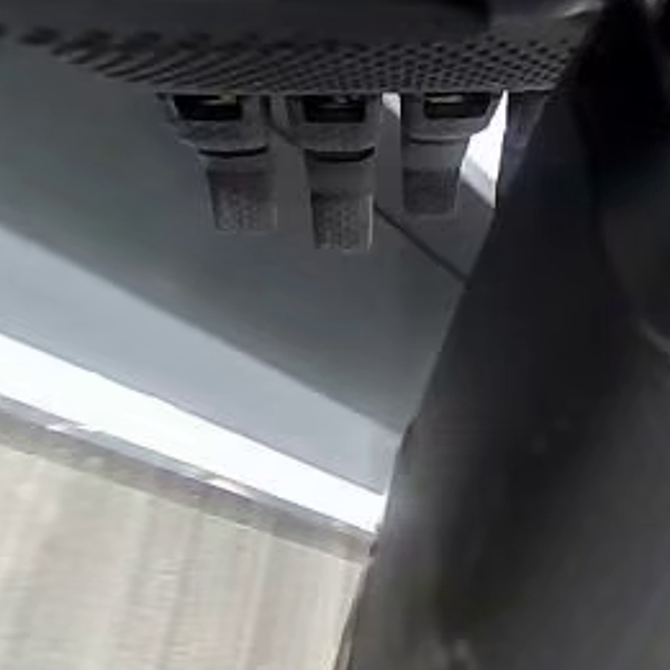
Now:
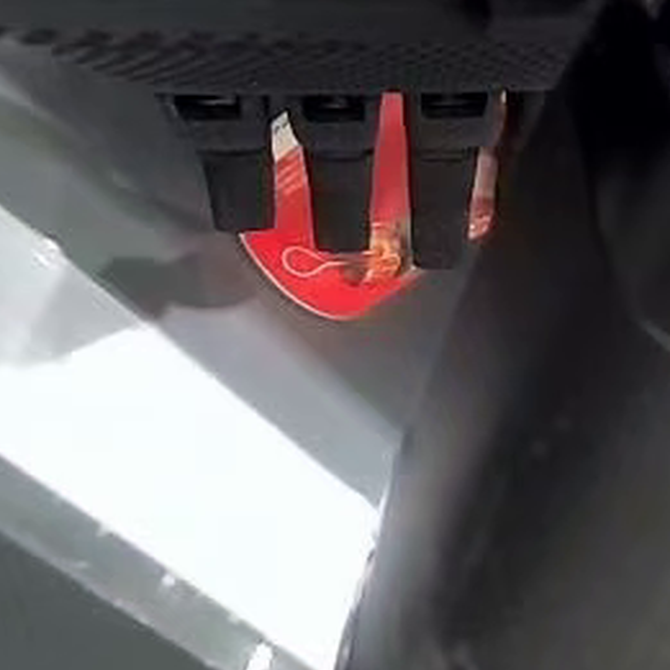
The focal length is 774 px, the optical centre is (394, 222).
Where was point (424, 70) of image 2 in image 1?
on the gripper
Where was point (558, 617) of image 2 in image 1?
on the gripper
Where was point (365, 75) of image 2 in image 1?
on the gripper
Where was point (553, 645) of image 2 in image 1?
on the gripper
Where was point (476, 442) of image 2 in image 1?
on the gripper
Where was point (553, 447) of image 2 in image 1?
on the gripper
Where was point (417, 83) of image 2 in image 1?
on the gripper
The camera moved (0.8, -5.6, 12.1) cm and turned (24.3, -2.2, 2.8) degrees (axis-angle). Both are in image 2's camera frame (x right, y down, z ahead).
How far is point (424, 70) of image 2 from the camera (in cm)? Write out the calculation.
Match in image 1: it moves with the camera, so can't triangulate
Depth by eye ≈ 7.7 cm
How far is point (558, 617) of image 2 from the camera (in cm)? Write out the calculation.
Match in image 1: it moves with the camera, so can't triangulate
Depth by eye ≈ 6.3 cm
